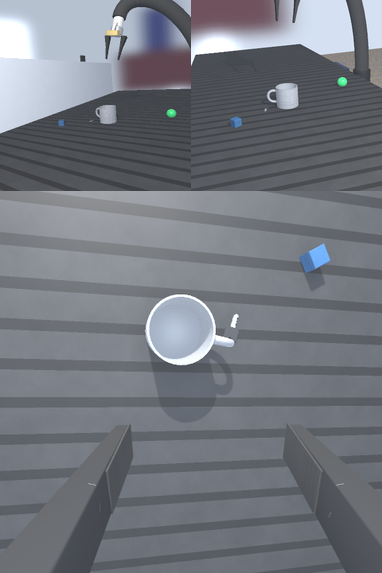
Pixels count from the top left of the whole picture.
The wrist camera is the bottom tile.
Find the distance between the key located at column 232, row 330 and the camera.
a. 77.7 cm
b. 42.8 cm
b.

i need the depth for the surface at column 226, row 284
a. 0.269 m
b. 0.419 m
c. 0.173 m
b.

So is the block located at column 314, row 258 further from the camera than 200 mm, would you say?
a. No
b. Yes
b.

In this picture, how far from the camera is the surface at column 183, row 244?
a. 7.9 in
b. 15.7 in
b.

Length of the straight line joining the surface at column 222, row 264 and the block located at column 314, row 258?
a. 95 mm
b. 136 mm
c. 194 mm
b.

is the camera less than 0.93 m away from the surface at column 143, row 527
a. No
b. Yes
b.

